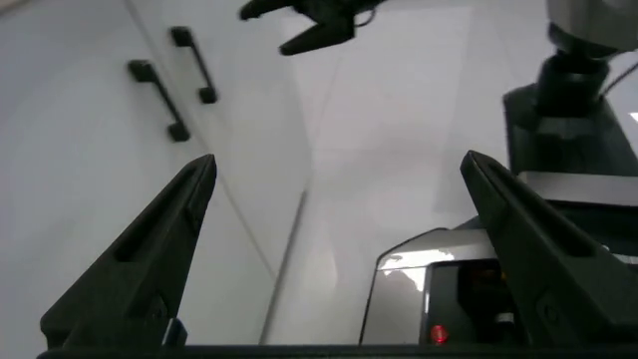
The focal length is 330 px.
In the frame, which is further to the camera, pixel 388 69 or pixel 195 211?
pixel 388 69

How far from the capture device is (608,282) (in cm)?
7.4

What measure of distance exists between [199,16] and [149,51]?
12.0 cm

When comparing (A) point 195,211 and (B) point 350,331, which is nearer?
(A) point 195,211

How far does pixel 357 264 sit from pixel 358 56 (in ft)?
3.196

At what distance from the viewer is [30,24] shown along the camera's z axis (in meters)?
0.236

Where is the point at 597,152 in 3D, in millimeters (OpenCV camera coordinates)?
(377, -43, 429)

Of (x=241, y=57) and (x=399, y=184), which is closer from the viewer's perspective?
(x=241, y=57)

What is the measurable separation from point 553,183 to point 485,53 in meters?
1.213

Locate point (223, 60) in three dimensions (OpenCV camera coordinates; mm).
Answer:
(-145, -192, 501)

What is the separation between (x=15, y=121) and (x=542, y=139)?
0.595m

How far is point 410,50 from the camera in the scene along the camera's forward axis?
1.423m

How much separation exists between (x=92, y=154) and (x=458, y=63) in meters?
1.395

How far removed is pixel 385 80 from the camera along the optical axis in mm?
1301

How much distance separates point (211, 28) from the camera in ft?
1.531

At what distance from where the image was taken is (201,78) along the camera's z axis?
44.7cm

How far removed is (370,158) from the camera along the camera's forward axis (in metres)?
1.054

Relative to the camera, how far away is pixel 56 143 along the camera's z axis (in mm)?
260

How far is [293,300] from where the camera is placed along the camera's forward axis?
2.678ft

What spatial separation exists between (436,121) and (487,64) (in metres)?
0.439

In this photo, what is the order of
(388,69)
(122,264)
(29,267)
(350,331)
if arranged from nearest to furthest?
(122,264) → (29,267) → (350,331) → (388,69)

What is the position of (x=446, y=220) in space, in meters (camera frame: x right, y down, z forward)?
(0.357, 0.102, 0.895)

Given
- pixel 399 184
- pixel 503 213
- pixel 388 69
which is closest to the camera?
pixel 503 213
